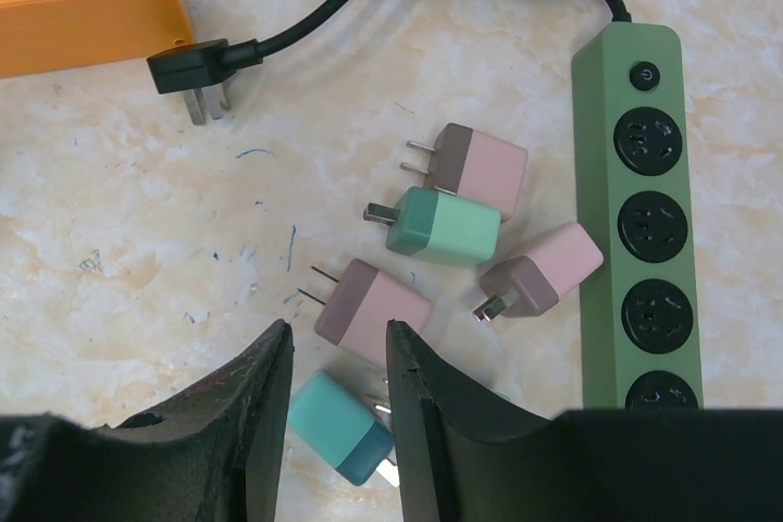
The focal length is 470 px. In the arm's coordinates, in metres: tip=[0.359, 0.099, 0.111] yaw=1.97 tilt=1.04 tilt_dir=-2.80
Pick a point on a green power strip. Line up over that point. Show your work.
Green power strip: pixel (641, 332)
Spot straight below the gripper: (330, 333)
Offset right in the picture ≈ 0.150 m
Offset up in the picture ≈ 0.002 m
Picture right, in the arm's axes = (cos(yaw), sin(yaw)) = (cos(1.97), sin(1.97)) = (-0.389, 0.921)
Picture up, in the arm's axes = (-sin(yaw), cos(yaw)) = (-0.921, -0.389)
Move = offset right * picture right + offset up * picture up = 0.150 * (-0.389, 0.921) + 0.002 * (-0.921, -0.389) = (-0.060, 0.137) m
Goal = tip + move = (0.359, 0.099) + (-0.060, 0.137) = (0.299, 0.236) m
Distance to move = sqrt((-0.060)^2 + 0.137^2) = 0.150 m
Lined up before the move (within 0.02 m)? 0.150 >= 0.02, so no
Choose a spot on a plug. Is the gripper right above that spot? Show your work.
Plug: pixel (477, 165)
Spot straight below the gripper: (330, 333)
Offset right in the picture ≈ 0.071 m
Offset up in the picture ≈ 0.083 m
Picture right, in the arm's axes = (cos(yaw), sin(yaw)) = (cos(1.97), sin(1.97)) = (-0.389, 0.921)
Picture up, in the arm's axes = (-sin(yaw), cos(yaw)) = (-0.921, -0.389)
Move = offset right * picture right + offset up * picture up = 0.071 * (-0.389, 0.921) + 0.083 * (-0.921, -0.389) = (-0.104, 0.033) m
Goal = tip + move = (0.359, 0.099) + (-0.104, 0.033) = (0.255, 0.132) m
Distance to move = sqrt((-0.104)^2 + 0.033^2) = 0.109 m
Lined up (within 0.02 m)? 0.109 >= 0.02, so no
